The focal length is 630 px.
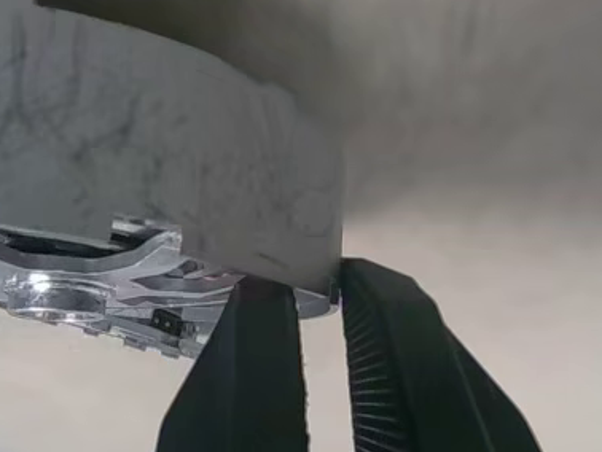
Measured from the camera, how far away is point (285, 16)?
0.282 ft

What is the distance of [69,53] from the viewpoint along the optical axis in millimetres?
68

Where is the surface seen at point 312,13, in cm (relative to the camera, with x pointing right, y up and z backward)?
(0.2, 2.9, -8.5)

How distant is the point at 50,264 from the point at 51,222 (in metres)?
0.027

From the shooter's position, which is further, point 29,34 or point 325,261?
point 325,261

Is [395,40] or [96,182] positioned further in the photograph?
[395,40]

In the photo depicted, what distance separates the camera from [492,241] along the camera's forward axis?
135 mm

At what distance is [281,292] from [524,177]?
5.7 cm

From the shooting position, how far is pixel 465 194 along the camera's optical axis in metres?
0.121

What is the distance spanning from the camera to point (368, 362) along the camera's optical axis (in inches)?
3.20

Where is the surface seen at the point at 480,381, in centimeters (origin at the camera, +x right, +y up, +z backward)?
(2.0, -1.7, -7.2)

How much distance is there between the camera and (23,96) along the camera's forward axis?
6.6 centimetres

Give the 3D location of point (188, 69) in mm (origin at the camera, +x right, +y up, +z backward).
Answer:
(-13, 19, -74)

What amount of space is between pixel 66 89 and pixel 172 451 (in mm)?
40

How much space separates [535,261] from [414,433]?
0.288 ft

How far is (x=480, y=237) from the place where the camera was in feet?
0.442

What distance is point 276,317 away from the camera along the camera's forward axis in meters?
0.074

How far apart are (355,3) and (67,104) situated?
4.0 cm

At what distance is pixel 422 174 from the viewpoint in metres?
0.116
